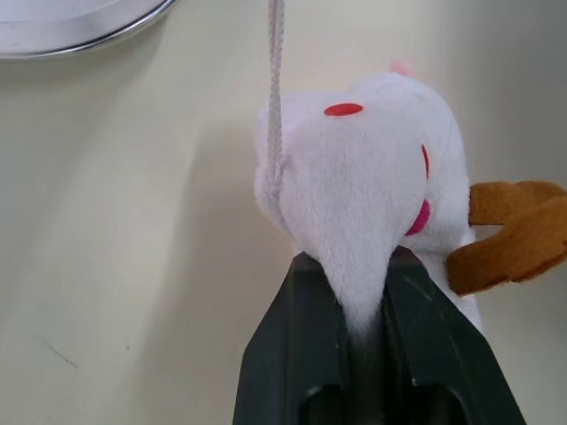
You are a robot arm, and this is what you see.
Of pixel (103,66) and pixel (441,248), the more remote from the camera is pixel (103,66).
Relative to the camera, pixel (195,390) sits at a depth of 10.3 cm.
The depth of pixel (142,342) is 10.7 cm.
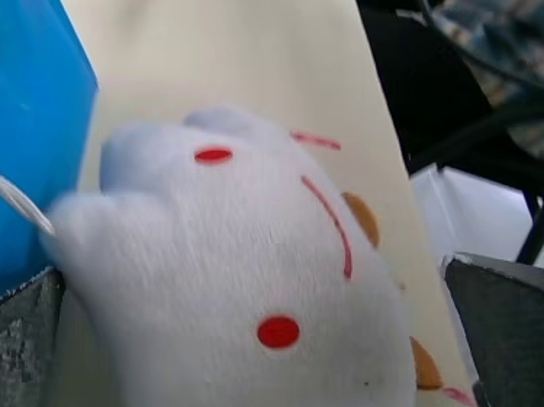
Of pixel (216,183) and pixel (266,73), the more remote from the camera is pixel (266,73).
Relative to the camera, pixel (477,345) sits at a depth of 9.7 cm.
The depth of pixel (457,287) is 10.3 cm.
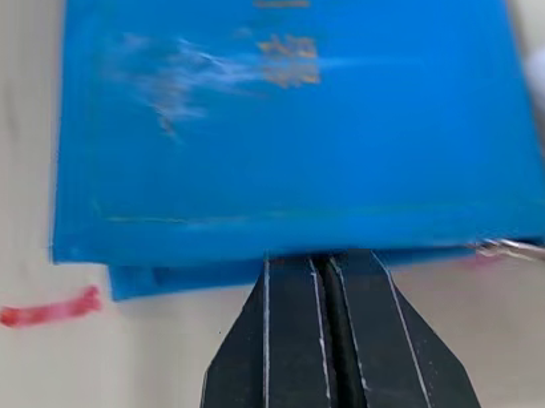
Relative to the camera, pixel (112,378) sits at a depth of 9.8 cm.
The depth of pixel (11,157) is 10.7 cm.
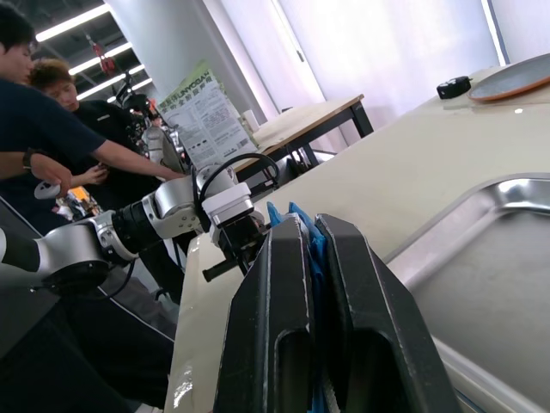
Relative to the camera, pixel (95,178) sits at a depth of 109.0 cm.
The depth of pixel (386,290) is 6.5 cm.
